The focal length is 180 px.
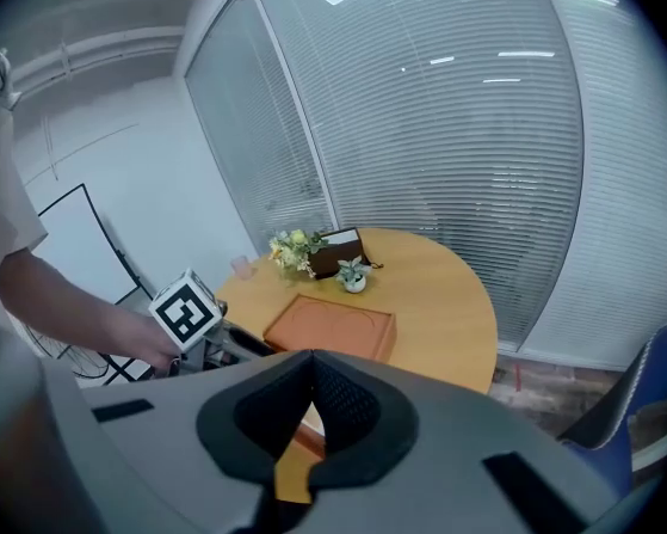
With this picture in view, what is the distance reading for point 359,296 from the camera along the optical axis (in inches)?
20.11

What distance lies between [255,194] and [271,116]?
0.607 meters

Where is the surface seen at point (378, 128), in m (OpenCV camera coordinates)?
(0.190, -0.550, 0.612)

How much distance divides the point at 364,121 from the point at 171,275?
6.147 ft

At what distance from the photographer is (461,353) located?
0.986 feet

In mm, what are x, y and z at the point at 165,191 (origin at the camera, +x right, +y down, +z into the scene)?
(-1453, -662, 1127)

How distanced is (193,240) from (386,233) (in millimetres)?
1637

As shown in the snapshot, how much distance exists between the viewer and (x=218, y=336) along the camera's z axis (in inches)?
7.98

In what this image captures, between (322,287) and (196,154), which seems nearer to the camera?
(322,287)

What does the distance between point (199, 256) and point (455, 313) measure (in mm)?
1895

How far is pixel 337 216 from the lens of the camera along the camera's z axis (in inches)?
39.20

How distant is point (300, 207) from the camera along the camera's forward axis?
3.617 feet

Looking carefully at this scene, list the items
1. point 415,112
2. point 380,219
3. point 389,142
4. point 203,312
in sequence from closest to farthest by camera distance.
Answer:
point 203,312 < point 415,112 < point 389,142 < point 380,219

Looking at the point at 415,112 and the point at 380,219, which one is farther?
the point at 380,219

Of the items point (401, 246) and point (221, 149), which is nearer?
point (401, 246)

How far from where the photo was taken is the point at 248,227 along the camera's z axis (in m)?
1.628

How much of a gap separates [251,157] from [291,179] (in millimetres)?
401

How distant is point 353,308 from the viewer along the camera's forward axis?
37.9 cm

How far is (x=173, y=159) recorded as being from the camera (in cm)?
110.0

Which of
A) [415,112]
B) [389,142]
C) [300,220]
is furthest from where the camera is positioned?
[300,220]

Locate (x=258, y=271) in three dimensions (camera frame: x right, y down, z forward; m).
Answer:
(-0.347, 0.023, 0.791)

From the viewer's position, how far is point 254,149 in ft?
3.319

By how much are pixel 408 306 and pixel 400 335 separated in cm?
8.9
